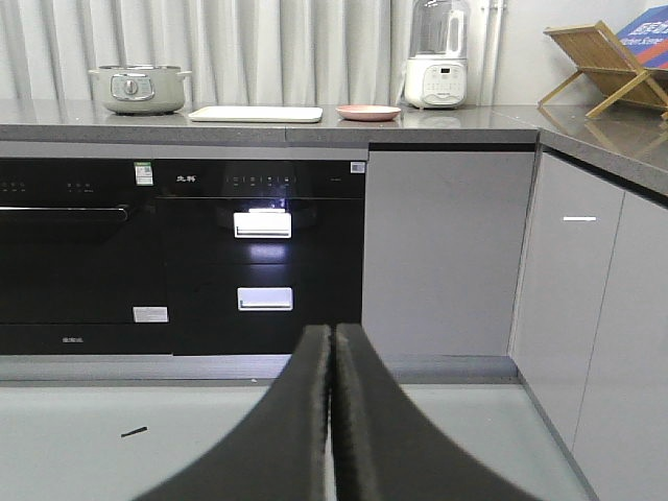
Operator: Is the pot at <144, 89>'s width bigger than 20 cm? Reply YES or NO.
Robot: NO
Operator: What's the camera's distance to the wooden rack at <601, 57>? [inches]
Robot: Its depth is about 65 in.
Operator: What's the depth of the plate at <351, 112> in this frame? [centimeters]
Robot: It's 152 cm away.
